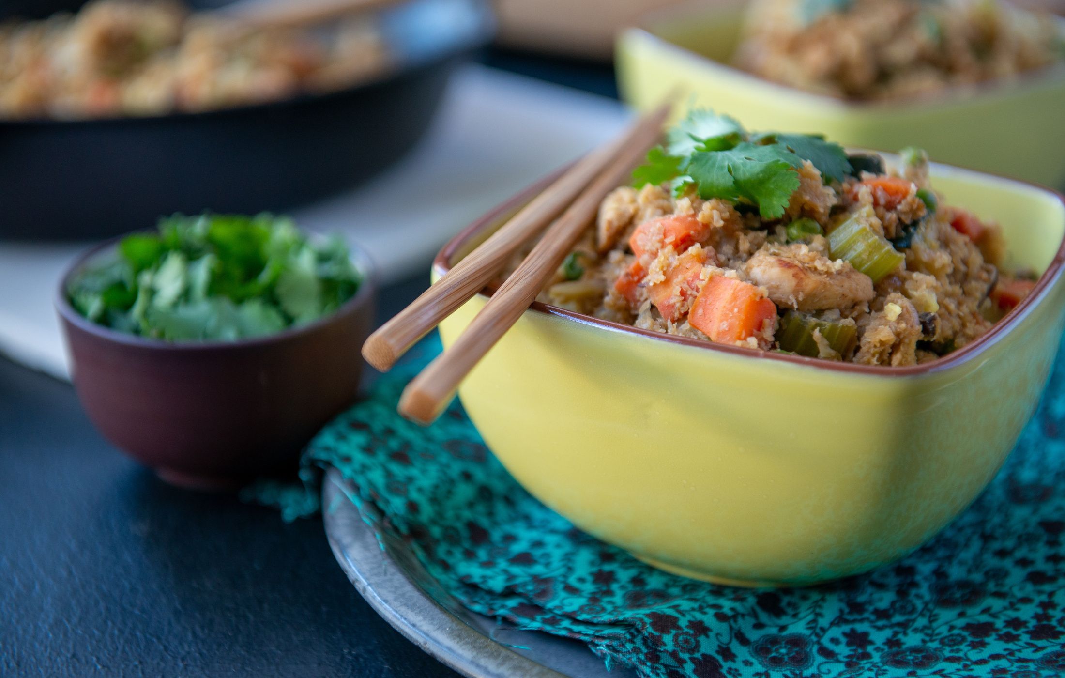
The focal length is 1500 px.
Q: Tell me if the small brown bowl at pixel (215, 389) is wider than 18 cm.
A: No.
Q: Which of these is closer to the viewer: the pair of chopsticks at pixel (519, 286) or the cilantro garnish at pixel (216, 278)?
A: The pair of chopsticks.
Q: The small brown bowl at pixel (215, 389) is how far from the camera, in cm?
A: 40.3 cm.
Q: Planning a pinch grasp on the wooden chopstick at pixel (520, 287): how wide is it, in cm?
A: 0.7 cm.
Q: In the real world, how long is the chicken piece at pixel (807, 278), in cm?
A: 3.0 cm.
